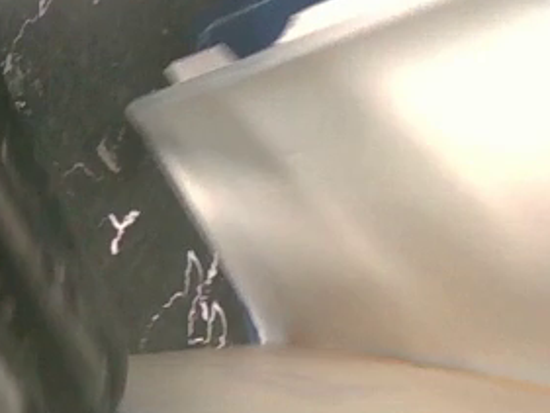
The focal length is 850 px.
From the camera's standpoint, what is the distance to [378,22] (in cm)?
13.5

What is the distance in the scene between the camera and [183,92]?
164 mm

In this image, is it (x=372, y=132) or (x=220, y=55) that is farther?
(x=220, y=55)

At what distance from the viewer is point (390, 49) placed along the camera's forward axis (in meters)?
0.133

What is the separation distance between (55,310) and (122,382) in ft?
0.038

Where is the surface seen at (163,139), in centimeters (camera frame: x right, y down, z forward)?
(-2.2, -1.3, 17.0)

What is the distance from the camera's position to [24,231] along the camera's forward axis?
95mm

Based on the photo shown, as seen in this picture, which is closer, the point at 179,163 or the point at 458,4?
the point at 458,4

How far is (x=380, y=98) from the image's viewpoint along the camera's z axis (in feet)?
0.444

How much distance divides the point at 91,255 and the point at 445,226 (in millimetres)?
117

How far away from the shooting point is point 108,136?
0.689 feet

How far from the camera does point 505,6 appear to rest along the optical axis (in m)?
0.122

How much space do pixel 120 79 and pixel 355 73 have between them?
0.275 feet

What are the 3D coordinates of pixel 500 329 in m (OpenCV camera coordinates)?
(0.034, 0.019, 0.127)

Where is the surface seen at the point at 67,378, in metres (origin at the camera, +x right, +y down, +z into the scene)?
(-0.023, 0.020, 0.095)

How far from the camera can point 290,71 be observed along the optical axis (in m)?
0.146

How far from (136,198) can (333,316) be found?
0.241 feet

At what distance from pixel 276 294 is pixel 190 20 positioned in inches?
2.51

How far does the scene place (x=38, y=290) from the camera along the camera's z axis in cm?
9.4
